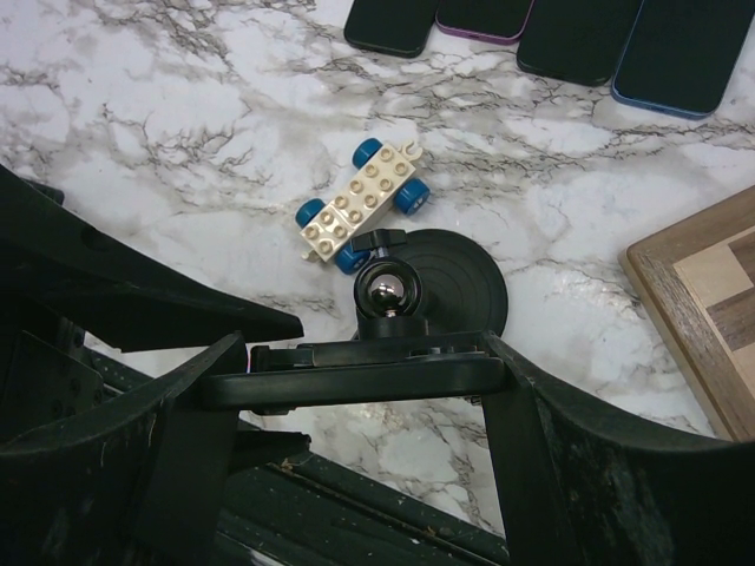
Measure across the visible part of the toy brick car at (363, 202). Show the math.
Physical size ~ 12.1 cm
Opposite edges: (308, 258), (419, 147)
Apparent size = sqrt((419 - 308)**2 + (258 - 147)**2) = 157 px
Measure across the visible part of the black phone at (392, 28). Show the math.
Physical size ~ 7.2 cm
Opposite edges: (345, 28), (431, 28)
Apparent size = 431 - 345 = 86 px
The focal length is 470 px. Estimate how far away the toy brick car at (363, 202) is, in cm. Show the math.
Depth = focal length * physical size / apparent size = 470 * 12.1 / 157 = 36.2 cm
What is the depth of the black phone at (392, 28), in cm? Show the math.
Depth = focal length * physical size / apparent size = 470 * 7.2 / 86 = 39.3 cm
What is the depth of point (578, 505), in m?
0.07
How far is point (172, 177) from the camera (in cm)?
41.6
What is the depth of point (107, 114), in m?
0.44
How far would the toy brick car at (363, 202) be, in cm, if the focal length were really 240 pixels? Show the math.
Depth = focal length * physical size / apparent size = 240 * 12.1 / 157 = 18.5 cm
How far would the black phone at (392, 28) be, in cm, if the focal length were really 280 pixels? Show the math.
Depth = focal length * physical size / apparent size = 280 * 7.2 / 86 = 23.4 cm
